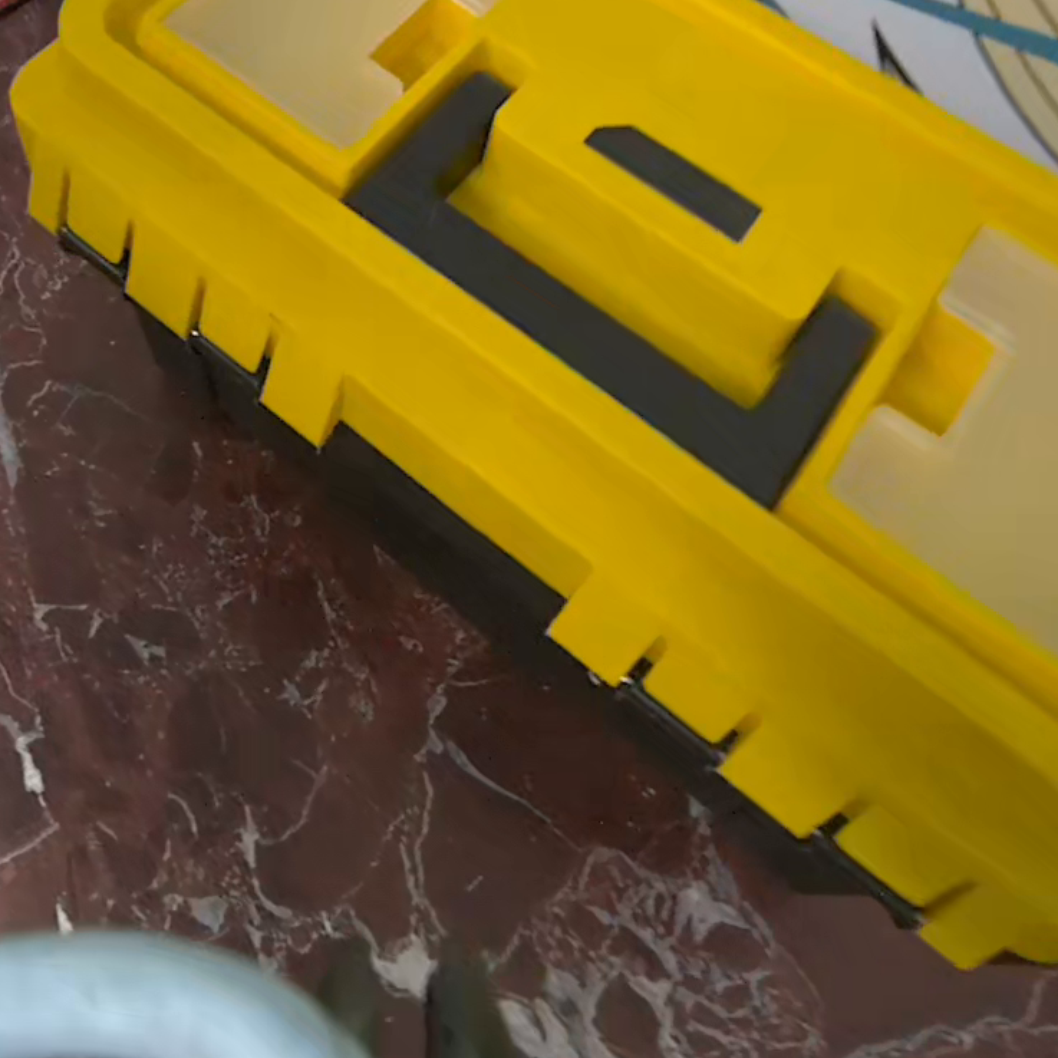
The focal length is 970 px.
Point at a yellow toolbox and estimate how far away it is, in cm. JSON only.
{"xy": [902, 462], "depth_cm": 22.8}
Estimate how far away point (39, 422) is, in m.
0.416
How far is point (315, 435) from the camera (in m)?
0.272
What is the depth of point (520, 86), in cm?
27.0
